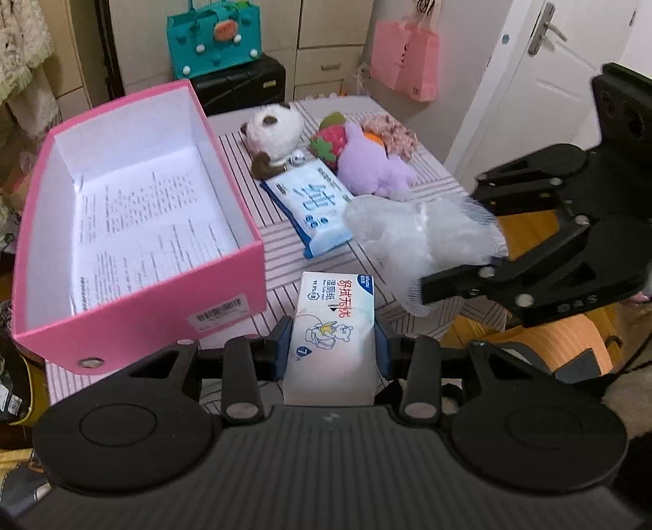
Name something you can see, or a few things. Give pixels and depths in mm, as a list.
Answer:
- matt pink cardboard box (171,314): 191 mm
- glossy plastic tissue pack (332,326): 147 mm

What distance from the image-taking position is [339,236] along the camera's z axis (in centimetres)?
31.3

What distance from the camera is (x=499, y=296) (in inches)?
5.13

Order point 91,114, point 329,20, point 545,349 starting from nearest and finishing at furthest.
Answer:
point 91,114 < point 545,349 < point 329,20

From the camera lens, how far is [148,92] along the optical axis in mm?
290

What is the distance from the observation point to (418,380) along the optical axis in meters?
0.07

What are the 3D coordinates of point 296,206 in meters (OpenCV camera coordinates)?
(-0.035, -0.050, 0.323)

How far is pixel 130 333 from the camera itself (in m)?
0.18

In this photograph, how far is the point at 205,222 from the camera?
0.32 metres

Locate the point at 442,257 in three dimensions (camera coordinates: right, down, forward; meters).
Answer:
(0.060, 0.003, 0.153)

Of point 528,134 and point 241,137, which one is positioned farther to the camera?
point 528,134

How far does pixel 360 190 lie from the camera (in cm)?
36.4

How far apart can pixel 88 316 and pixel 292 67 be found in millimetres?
1262

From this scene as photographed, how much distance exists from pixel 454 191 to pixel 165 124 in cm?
41.9

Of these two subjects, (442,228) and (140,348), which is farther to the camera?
(140,348)

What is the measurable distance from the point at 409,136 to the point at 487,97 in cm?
64.2

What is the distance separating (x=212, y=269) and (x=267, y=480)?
0.15 m

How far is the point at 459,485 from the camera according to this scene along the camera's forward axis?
3.5 cm
